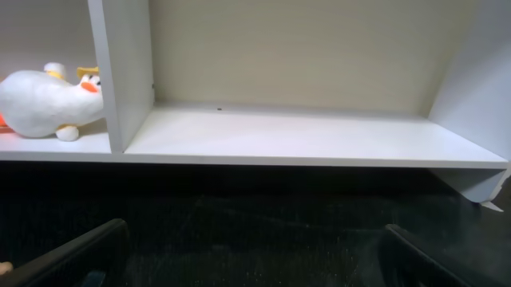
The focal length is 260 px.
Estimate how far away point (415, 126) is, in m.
0.47
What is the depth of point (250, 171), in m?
0.47
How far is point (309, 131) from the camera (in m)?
0.40
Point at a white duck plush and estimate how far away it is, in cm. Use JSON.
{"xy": [49, 106], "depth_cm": 28.6}
